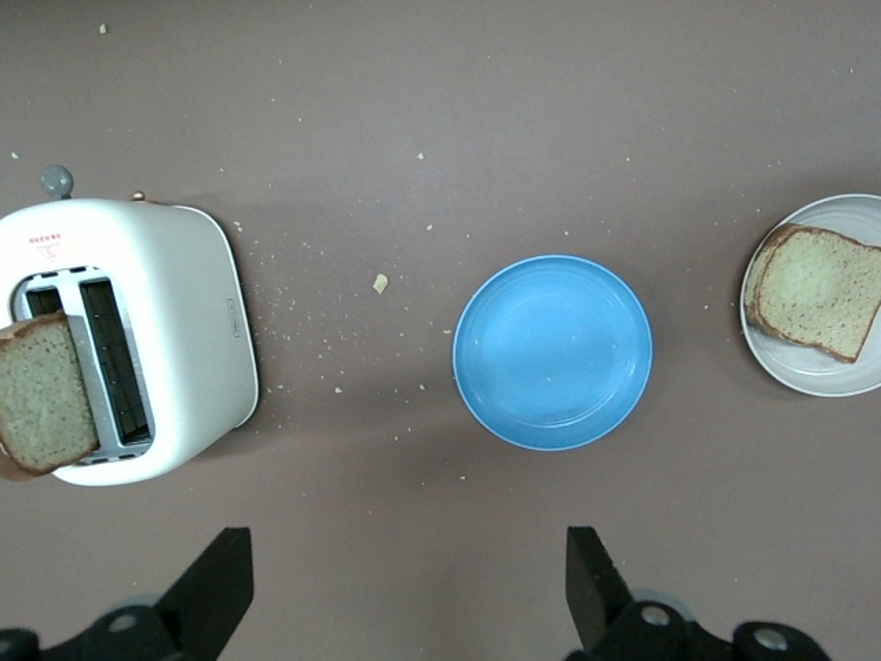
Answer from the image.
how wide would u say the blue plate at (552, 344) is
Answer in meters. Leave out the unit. 0.198
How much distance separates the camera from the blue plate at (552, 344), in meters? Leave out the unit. 0.547
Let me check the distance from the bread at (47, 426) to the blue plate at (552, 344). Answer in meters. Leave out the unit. 0.432
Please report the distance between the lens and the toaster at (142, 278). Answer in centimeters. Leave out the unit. 39.2
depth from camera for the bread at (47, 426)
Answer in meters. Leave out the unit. 0.374
